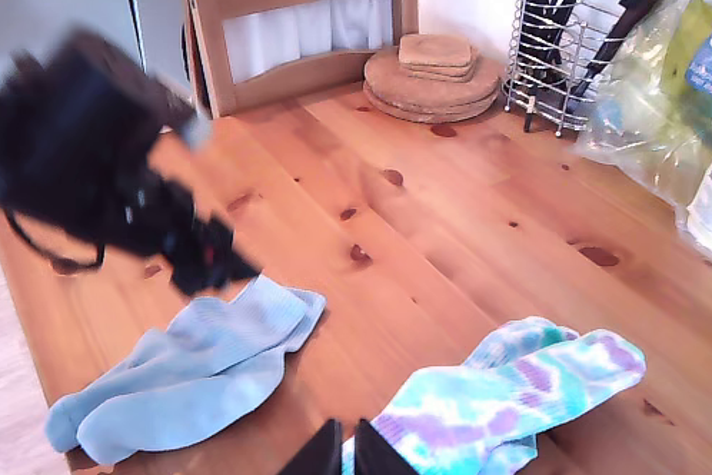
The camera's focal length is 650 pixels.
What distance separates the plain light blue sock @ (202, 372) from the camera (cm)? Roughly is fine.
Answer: 50cm
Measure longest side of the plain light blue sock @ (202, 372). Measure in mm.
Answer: 235mm
